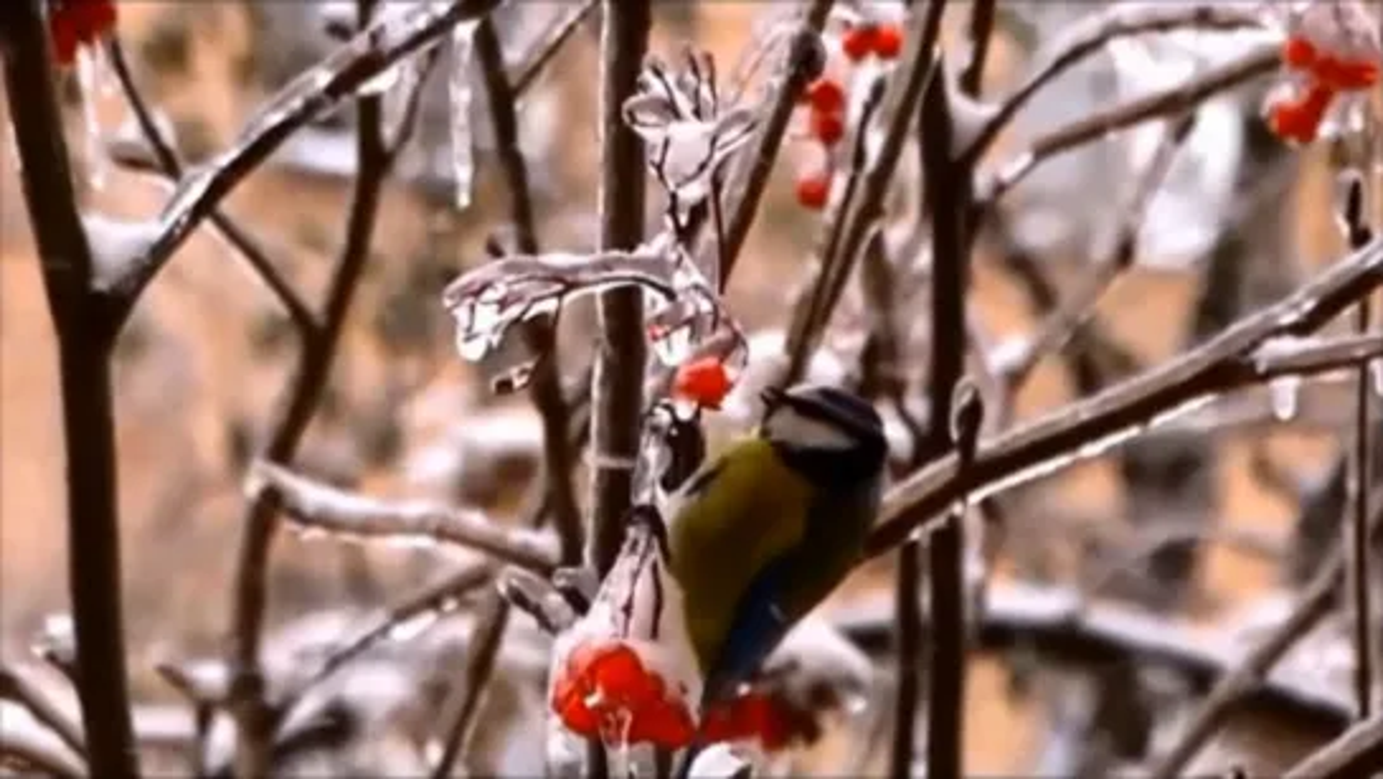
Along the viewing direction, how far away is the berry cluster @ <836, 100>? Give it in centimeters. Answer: Depth: 105.6 centimeters.
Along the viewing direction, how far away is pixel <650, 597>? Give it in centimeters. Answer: Depth: 77.9 centimeters.
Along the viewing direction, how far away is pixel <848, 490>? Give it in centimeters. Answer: Depth: 79.4 centimeters.
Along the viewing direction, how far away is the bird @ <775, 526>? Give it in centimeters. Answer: Depth: 78.6 centimeters.
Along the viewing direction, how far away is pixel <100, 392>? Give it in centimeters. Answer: Depth: 89.4 centimeters.
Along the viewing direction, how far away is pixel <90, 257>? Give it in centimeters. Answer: Depth: 88.2 centimeters.
